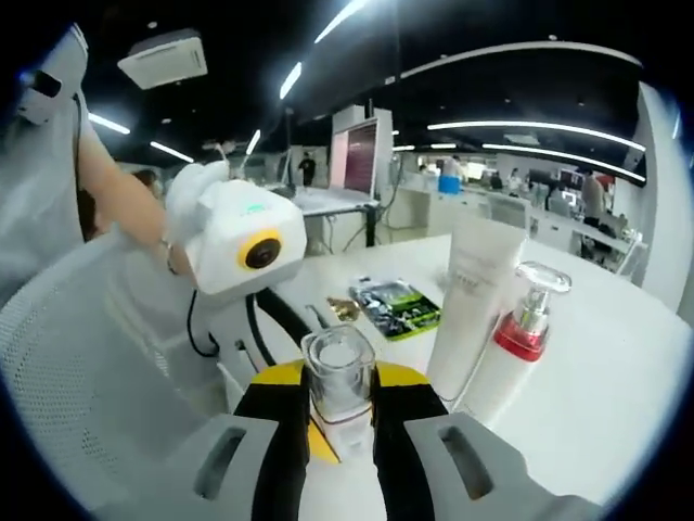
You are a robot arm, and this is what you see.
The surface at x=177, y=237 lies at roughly 11.2 cm from the camera.
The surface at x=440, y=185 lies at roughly 277.5 cm from the camera.
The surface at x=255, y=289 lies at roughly 14.2 cm from the camera.
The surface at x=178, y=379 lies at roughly 20.7 cm from the camera.
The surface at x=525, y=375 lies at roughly 9.7 cm from the camera.
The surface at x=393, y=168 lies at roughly 406.0 cm from the camera.
